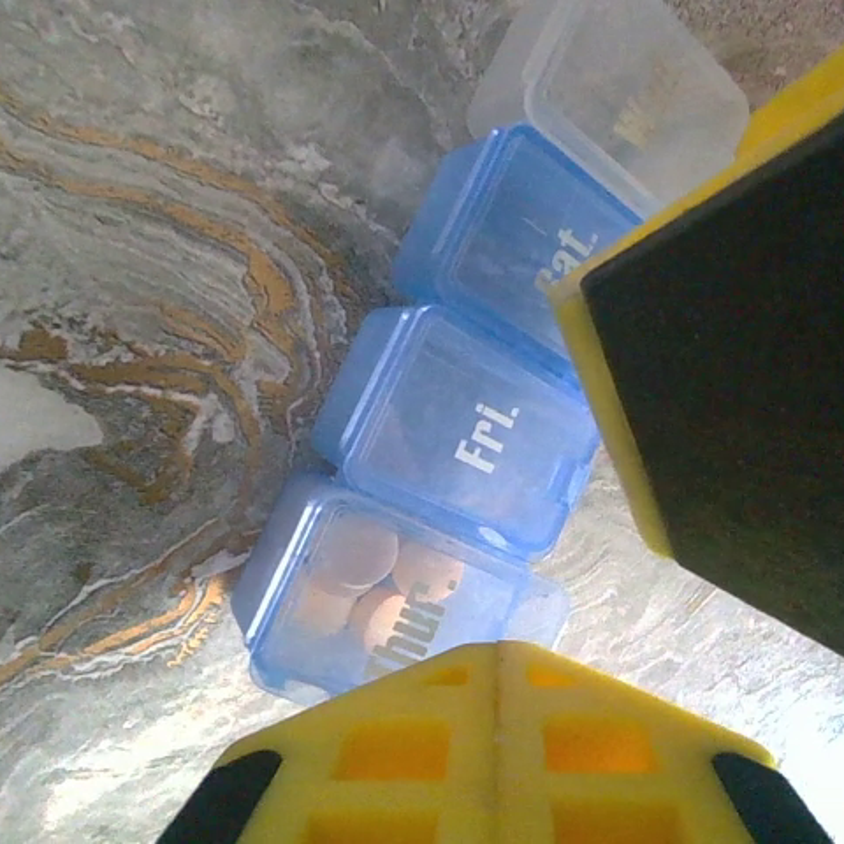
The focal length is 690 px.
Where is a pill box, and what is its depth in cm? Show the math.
Position in the image: (447, 426)
Opposite edges: (416, 517), (502, 345)
Span in the image = sqrt((502 - 416)^2 + (517 - 345)^2) = 192 px
Actual span: about 2.8 cm
Distance from the camera = focal length * actual span / span in the image = 690 * 2.8 / 192 = 10.1 cm
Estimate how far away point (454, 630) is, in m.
0.11
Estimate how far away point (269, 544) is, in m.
0.10
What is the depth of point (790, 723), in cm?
19.4
